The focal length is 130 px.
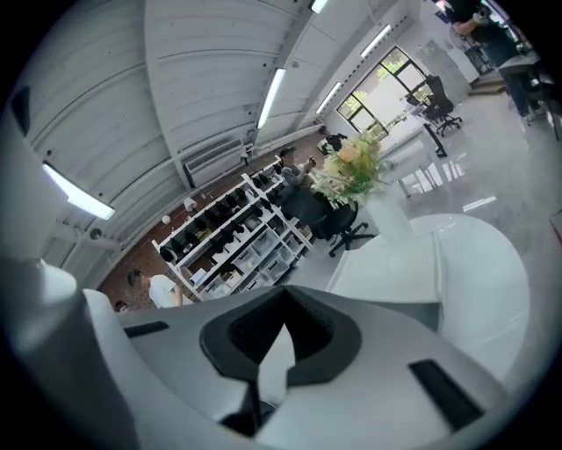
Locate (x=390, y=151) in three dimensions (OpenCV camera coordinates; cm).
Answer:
(76.5, -50.8, 74.0)

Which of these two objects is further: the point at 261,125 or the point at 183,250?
the point at 261,125

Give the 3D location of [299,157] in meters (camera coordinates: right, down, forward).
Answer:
(0.463, -2.006, 3.898)

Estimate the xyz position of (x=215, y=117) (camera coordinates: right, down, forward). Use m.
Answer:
(-1.174, -1.755, 1.724)

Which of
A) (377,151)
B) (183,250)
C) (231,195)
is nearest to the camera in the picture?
(377,151)

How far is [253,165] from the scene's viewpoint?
3263 millimetres

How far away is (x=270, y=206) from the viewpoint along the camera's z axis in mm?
2496

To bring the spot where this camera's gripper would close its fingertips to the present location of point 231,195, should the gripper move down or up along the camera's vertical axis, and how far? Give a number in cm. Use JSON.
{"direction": "up", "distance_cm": 50.8}

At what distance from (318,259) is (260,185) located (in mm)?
1764

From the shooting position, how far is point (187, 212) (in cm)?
239.8

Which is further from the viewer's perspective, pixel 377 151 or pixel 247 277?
pixel 247 277

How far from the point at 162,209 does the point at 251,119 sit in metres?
2.67

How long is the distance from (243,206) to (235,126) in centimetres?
169.2

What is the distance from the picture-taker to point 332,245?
1997mm

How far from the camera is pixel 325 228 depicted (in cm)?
136.2

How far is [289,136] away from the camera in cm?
360.4

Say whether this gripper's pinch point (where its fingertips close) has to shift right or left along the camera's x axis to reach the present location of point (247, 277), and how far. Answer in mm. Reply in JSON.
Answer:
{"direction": "left", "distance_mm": 627}

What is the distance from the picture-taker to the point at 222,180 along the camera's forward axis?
2.86 meters

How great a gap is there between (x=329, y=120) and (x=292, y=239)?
4861mm

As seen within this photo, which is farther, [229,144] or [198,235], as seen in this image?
[229,144]

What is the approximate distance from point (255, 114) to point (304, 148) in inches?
86.35

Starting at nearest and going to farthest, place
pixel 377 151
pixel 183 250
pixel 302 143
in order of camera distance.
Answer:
pixel 377 151 < pixel 183 250 < pixel 302 143

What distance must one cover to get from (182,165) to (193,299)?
250.6 cm

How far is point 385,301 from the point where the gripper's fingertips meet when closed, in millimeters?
208

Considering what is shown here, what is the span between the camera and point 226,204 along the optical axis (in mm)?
2218

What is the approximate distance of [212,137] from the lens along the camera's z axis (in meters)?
1.96

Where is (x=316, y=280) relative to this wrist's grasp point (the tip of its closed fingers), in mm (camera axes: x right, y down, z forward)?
(408, 708, 1469)
